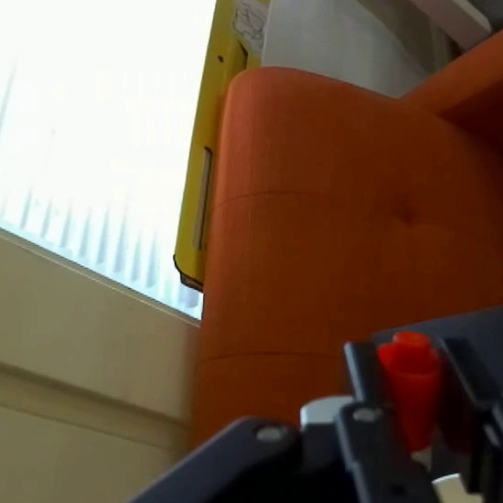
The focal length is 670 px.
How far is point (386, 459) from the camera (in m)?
0.107
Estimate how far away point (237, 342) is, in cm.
64.3
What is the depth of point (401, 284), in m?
0.713
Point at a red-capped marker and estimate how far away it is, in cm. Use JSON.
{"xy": [410, 359], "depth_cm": 16.3}
